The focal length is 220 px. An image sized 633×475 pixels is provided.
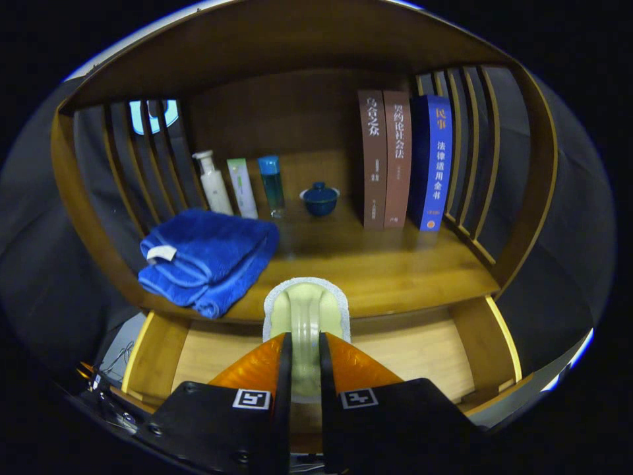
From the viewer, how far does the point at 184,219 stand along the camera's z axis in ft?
1.02

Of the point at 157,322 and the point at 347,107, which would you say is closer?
the point at 157,322

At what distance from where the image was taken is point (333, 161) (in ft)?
1.50

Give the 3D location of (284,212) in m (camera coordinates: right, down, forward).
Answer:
(-0.067, -0.060, 0.451)

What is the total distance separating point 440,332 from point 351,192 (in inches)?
15.54

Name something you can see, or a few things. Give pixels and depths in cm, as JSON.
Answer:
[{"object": "white pump bottle", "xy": [214, 183], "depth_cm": 38.5}, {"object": "small blue lidded cup", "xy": [320, 199], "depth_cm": 38.2}, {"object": "pale tube", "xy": [242, 188], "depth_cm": 40.1}, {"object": "pale green brush", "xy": [306, 315], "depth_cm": 14.1}, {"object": "folded blue towel", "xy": [206, 257], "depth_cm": 23.9}, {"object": "blue-green bottle", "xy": [272, 185], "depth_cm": 39.8}]

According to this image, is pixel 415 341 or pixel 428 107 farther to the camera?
pixel 415 341

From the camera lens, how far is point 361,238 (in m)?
0.35

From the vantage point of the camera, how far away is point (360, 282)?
0.27 meters

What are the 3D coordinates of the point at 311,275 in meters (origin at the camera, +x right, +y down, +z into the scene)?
(-0.006, 0.058, 0.285)

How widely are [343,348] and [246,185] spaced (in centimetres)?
38.1

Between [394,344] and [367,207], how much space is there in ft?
0.85

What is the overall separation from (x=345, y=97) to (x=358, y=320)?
46.9 centimetres

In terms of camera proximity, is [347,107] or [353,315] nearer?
[353,315]

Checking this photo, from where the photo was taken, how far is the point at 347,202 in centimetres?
46.8

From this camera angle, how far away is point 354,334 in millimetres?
314

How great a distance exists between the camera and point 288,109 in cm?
38.1

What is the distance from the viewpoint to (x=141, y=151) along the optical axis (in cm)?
25.3
